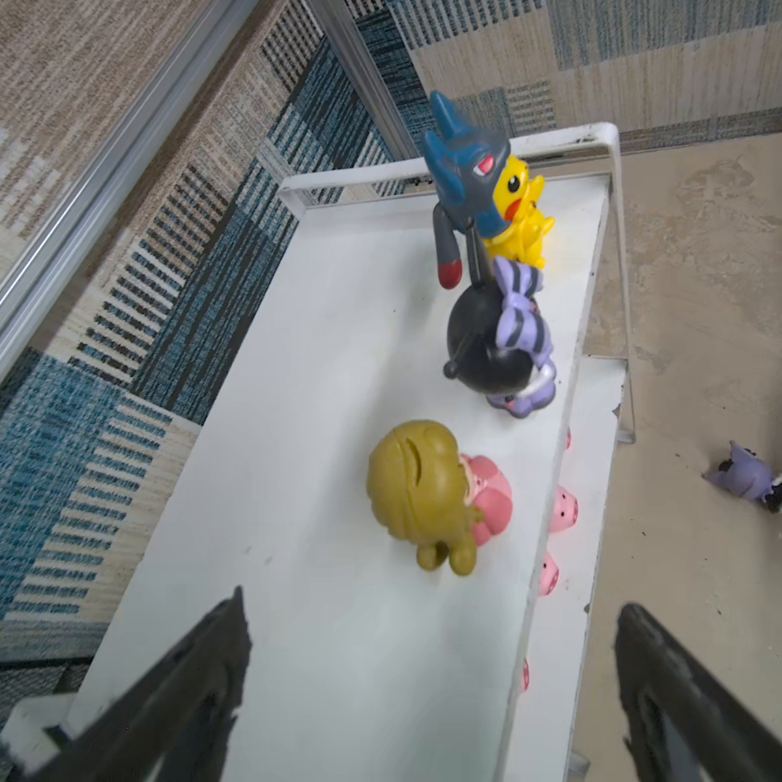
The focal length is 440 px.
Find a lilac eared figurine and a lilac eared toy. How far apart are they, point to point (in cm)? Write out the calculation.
Lilac eared figurine: at (746, 476), depth ≈ 38.7 cm
Lilac eared toy: at (520, 281), depth ≈ 13.0 cm
Difference in the image plane ≈ 27.5 cm
Depth difference = 38.7 - 13.0 = 25.7 cm
Straight-line distance = √(difference in the image plane² + depth difference²) = √(27.5² + 25.7²) = 37.6 cm
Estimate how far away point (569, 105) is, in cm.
66.6
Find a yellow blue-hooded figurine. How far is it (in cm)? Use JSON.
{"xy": [485, 191], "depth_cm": 16.1}
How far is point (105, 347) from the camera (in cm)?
44.8
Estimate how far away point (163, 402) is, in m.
0.51
